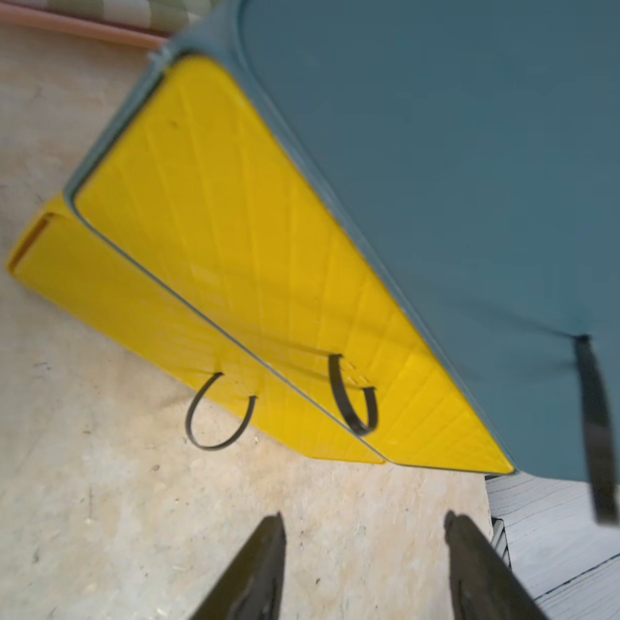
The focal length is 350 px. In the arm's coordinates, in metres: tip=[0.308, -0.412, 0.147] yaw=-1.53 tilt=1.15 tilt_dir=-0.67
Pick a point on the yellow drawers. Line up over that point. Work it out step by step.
Yellow drawers: at (258, 257)
Going straight down, the gripper lands at: (130, 489)
Offset right in the image ≈ -0.033 m, ignoring height (the point only appears right of the landing spot because of the viewpoint)
Offset up in the image ≈ 0.063 m
Image right, in the arm's axes = (cos(yaw), sin(yaw)) = (cos(-1.53), sin(-1.53)) = (0.041, -0.999)
Image up, in the arm's axes = (-sin(yaw), cos(yaw)) = (0.999, 0.041)
Move = offset right × image right + offset up × image up = -0.033 × (0.041, -0.999) + 0.063 × (0.999, 0.041) = (0.062, 0.036) m
Goal = tip + move = (0.308, -0.412) + (0.062, 0.036) = (0.370, -0.376) m
Distance to move = √(0.062² + 0.036²) = 0.072 m
Already lined up (within 0.02 m)? 0.072 ≥ 0.02, so no
